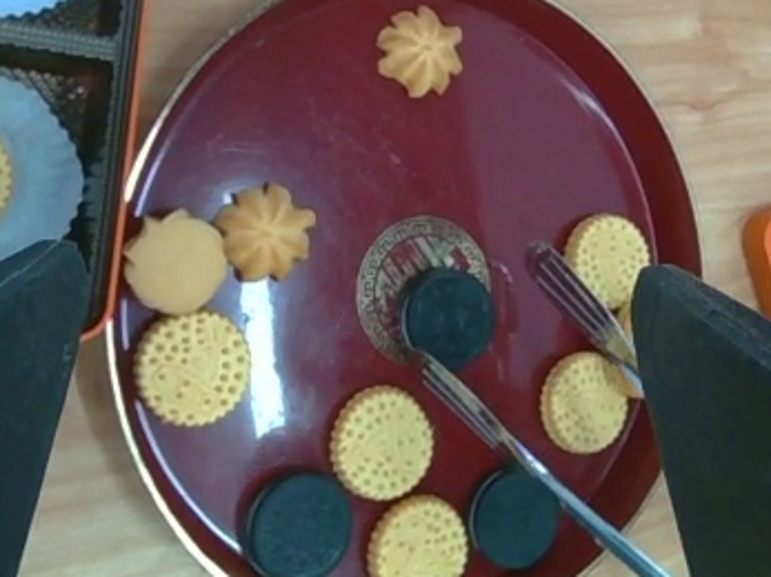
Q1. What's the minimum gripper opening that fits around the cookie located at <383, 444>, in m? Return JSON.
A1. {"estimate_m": 0.048}

